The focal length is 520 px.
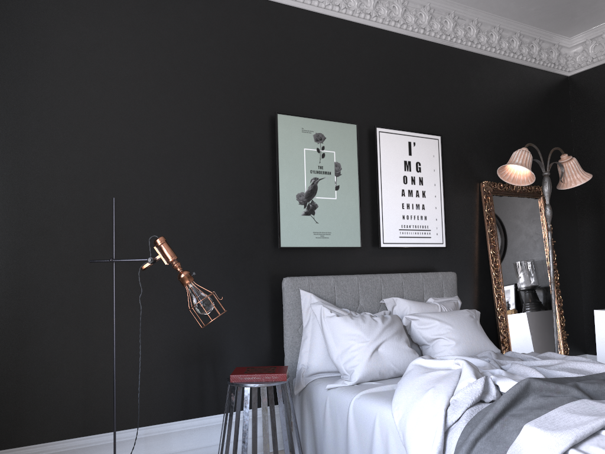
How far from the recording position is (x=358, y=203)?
14.6 feet

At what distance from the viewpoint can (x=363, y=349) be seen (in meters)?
3.53

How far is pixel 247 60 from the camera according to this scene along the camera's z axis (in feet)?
13.4

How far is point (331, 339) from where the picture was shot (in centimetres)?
369

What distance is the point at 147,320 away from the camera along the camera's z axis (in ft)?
11.7

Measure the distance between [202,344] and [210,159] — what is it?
4.43 feet

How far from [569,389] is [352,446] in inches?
51.7

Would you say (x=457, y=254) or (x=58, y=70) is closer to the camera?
(x=58, y=70)

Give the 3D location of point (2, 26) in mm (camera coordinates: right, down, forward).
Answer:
(-1876, -1318, 3271)

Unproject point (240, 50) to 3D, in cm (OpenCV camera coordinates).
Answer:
(-48, -145, 406)

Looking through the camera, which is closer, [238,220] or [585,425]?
[585,425]

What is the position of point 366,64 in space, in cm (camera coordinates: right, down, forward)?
(56, -153, 466)

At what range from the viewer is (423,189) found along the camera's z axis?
15.8 feet

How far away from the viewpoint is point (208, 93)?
3911 mm

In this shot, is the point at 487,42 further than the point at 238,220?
Yes

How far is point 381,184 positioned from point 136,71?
85.7 inches

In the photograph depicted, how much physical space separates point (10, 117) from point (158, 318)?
62.4 inches

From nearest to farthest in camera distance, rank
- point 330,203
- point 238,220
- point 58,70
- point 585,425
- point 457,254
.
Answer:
point 585,425 < point 58,70 < point 238,220 < point 330,203 < point 457,254

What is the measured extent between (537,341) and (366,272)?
2107mm

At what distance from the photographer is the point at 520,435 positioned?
7.03 ft

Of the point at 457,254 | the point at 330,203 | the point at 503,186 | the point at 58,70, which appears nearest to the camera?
the point at 58,70

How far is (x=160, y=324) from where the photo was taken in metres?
3.62

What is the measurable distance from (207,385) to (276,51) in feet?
8.66
